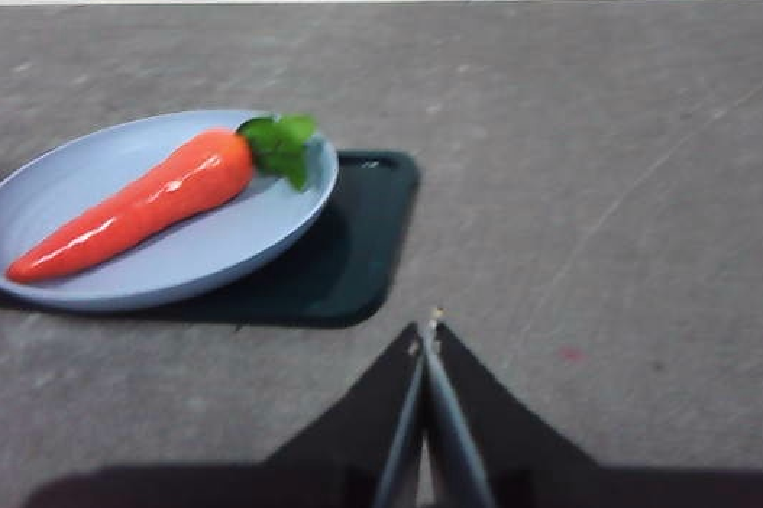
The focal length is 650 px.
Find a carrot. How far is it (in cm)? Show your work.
Position in the image: (136, 209)
Opposite edges: (48, 236), (308, 139)
Size in the image = √((308 - 48)² + (236 - 139)²) = 278 px
Real size ≈ 14.6 cm
Depth = focal length × real size / size in the image = 650 × 14.6 / 278 = 34.1 cm
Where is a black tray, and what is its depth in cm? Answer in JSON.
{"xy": [349, 261], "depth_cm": 34.9}
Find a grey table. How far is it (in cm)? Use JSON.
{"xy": [646, 158], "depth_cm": 43.1}
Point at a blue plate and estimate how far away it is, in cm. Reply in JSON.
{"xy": [83, 281], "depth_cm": 33.9}
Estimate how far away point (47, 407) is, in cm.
28.6
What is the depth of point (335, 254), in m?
0.356
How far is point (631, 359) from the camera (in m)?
0.291
